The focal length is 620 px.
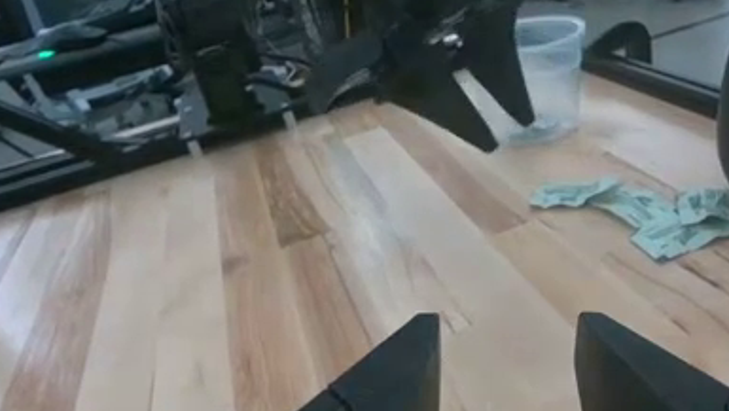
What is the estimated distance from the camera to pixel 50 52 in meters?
1.188

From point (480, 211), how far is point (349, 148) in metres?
0.212

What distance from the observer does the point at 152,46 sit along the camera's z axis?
3.815 ft

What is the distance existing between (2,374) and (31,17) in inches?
111.23

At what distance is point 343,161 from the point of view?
59.0cm

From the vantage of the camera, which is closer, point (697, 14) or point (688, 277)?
point (688, 277)

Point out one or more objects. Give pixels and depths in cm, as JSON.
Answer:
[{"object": "sachets", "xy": [648, 213], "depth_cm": 37.6}]

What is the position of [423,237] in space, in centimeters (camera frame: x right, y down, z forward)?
(4.2, 2.3, 42.8)

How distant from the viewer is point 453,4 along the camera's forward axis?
1.179ft

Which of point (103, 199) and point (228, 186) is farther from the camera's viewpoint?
point (103, 199)

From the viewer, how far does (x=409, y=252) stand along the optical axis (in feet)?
1.361

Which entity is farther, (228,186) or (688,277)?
(228,186)

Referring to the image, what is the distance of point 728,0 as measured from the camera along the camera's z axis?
10.473 ft

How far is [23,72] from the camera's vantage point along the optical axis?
3.818 ft

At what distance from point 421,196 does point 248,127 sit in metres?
0.302

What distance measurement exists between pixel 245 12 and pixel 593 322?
0.635 metres

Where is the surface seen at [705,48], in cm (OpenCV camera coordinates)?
(157.4, -73.3, 267.5)

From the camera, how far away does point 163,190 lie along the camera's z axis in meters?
0.643
